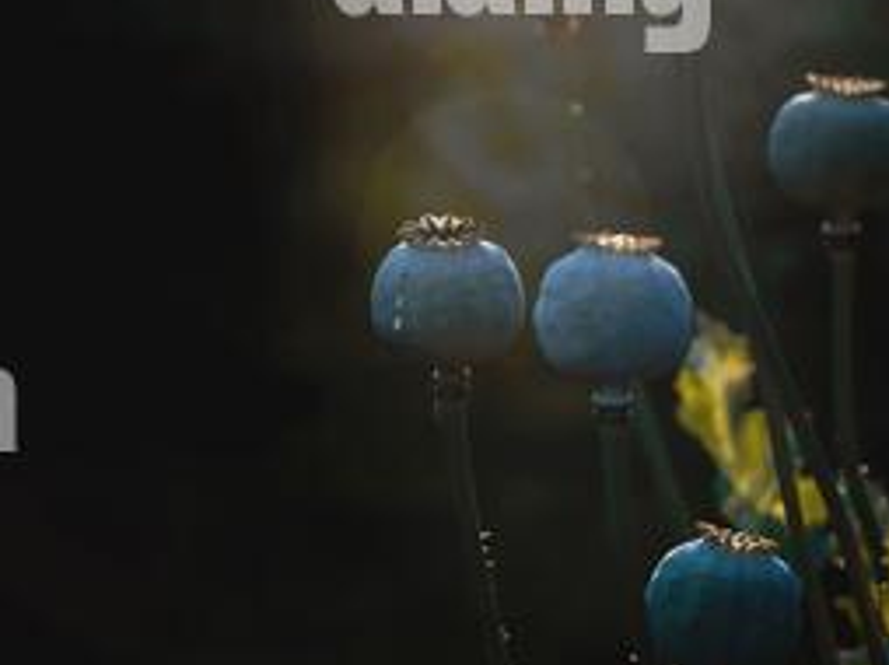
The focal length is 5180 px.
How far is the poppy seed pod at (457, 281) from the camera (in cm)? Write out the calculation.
Opposite edges: (369, 291), (525, 291)
Physical size: about 4.2 cm
Size in pixels = 525 - 369 = 156 px
Distance from the camera = focal length * physical size / size in pixels = 5180 * 4.2 / 156 = 139.5 cm
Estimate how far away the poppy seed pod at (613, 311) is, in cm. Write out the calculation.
Opposite edges: (532, 311), (694, 311)
Physical size: about 4.3 cm
Size in pixels = 694 - 532 = 162 px
Distance from the camera = focal length * physical size / size in pixels = 5180 * 4.3 / 162 = 137.5 cm
